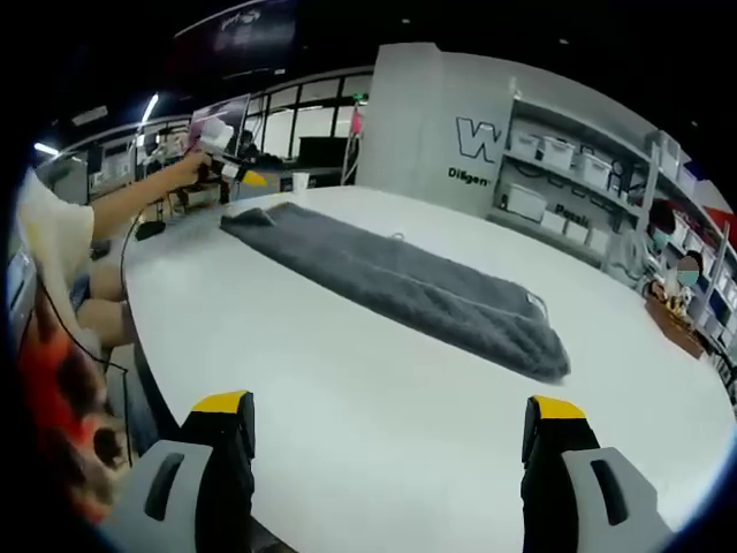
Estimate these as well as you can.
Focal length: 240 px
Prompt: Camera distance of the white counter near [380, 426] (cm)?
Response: Maybe 17.3 cm.

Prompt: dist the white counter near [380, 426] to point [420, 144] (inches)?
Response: About 115.3 in, straight-line.

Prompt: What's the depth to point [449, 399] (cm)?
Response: About 20.5 cm from the camera.

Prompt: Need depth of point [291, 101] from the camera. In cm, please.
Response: Point [291, 101] sits about 347.5 cm away.

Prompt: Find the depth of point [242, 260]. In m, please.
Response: Approximately 0.369 m.

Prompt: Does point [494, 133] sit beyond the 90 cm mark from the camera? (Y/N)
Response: Y

